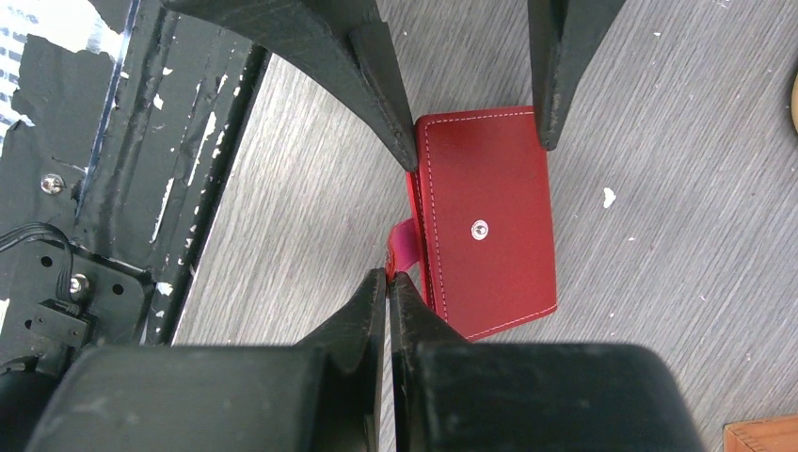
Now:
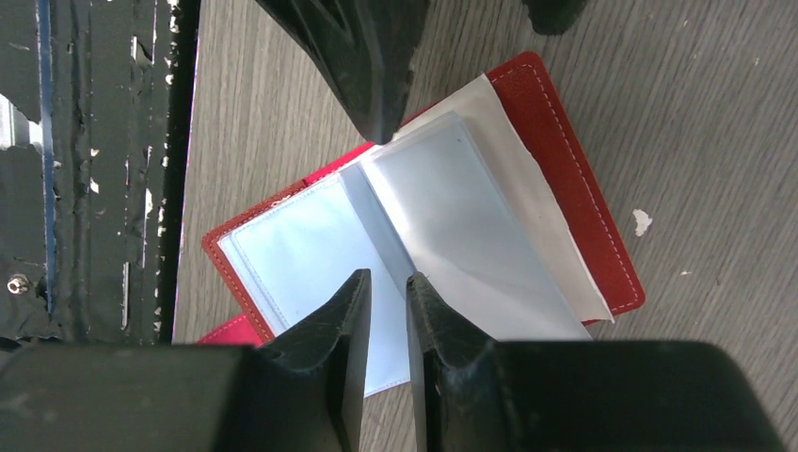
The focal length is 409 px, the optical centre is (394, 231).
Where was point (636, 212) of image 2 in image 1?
[606, 189]
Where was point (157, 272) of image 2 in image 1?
[202, 191]
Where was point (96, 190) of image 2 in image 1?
[159, 106]
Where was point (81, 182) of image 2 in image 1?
[143, 97]
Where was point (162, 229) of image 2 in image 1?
[217, 151]
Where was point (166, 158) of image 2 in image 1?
[238, 88]
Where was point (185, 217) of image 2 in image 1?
[244, 143]
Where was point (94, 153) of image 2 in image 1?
[167, 72]
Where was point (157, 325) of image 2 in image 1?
[189, 241]
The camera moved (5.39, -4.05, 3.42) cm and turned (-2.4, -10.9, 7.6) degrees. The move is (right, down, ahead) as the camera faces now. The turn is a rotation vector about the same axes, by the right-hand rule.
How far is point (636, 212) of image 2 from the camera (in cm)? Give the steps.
Same point in image 1: (606, 189)
Lens distortion: small
Corrected for the turn = (606, 189) rotated by (2.4, 10.9, -7.6) degrees = (709, 128)
Parallax in y = 128 − 212 = -84 px
Pixels from centre = 128 − 231 = -103 px
Depth = (focal length × move down − pixels from centre × move ahead) / parallax = (409 × (-4.05) − (-103) × 3.42) / (-84) = (-1656.45 − (-352.26)) / (-84) = -1304.19 / (-84) = 15.5 cm
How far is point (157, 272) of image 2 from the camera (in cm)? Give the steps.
Same point in image 1: (202, 191)
Lens distortion: small
Corrected for the turn = (202, 191) rotated by (2.4, 10.9, -7.6) degrees = (285, 196)
Parallax in x = 285 − 157 = 128 px
Pixels from centre = 285 − 394 = -109 px
Depth = (focal length × move right − pixels from centre × move ahead) / parallax = (409 × 5.39 − (-109) × 3.42) / 128 = (2204.51 − (-372.78)) / 128 = 2577.29 / 128 = 20.1 cm
